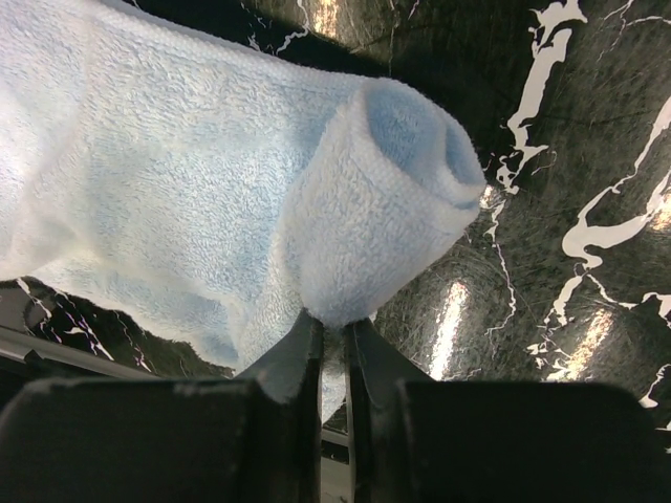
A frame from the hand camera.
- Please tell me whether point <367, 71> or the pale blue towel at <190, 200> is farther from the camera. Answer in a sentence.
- Measured from the camera, the farther of point <367, 71> and the pale blue towel at <190, 200> is the pale blue towel at <190, 200>.
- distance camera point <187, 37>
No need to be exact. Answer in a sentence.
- Point <187, 37> appears at a camera distance of 13 centimetres.
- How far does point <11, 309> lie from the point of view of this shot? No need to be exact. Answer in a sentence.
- In camera coordinates, point <11, 309> has a depth of 31 centimetres.
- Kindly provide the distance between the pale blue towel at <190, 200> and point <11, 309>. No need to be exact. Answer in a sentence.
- Between the pale blue towel at <190, 200> and point <11, 309>, the distance is 26 centimetres.
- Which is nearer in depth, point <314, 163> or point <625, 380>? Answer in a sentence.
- Between point <314, 163> and point <625, 380>, the one that comes first in depth is point <314, 163>.
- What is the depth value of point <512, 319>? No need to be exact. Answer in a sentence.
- The z-distance from the camera to point <512, 319> is 17 centimetres.
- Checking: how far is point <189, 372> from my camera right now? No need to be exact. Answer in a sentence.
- The distance between the lens and point <189, 372> is 28 centimetres.
